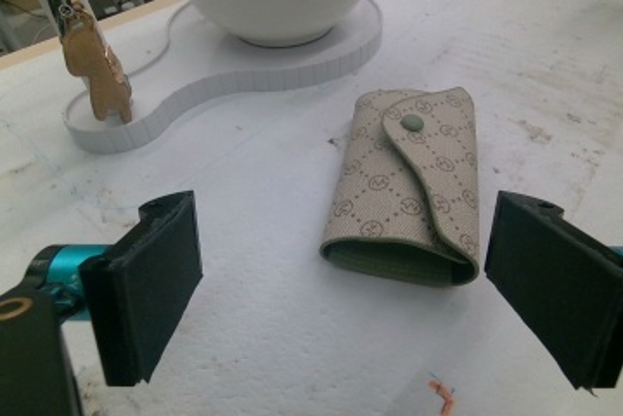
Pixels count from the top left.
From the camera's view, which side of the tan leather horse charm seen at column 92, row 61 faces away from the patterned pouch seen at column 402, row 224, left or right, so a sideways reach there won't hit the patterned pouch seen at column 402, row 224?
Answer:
left
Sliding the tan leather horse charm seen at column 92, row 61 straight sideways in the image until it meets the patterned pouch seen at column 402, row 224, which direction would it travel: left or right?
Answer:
right
